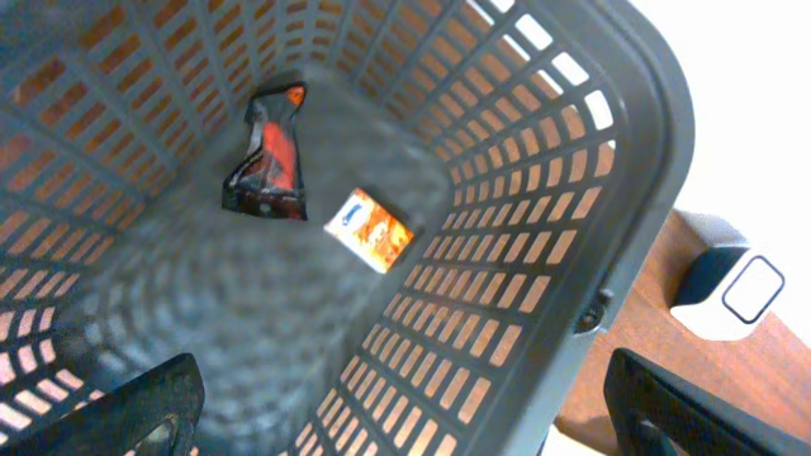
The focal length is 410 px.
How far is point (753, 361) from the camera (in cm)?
65.3
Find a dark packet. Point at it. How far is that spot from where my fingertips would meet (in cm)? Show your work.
Where the fingertips would meet: pixel (402, 374), depth ≈ 9.5 cm
Dark packet: pixel (262, 188), depth ≈ 38.1 cm
Ahead = object depth - fingertip depth = 38.1 - 9.5 = 28.6 cm
Right of the fingertips ≈ -13.2 cm
Down from the fingertips ≈ -7.1 cm
Distance = √(ahead² + right² + down²) = √(28.6² + (-13.2)² + (-7.1)²) = 32.3 cm
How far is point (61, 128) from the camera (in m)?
0.210
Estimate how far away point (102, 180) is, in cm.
27.1
